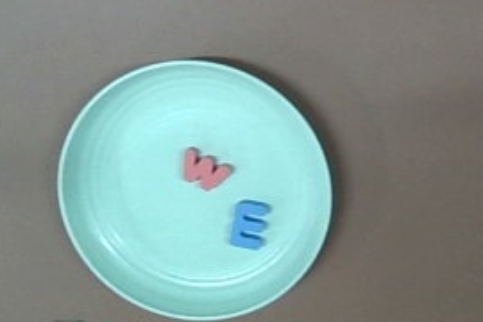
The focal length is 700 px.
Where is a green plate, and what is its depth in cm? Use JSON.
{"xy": [194, 181], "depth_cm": 51.9}
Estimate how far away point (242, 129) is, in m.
0.512
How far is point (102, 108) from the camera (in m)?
0.501
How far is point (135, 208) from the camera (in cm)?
52.9
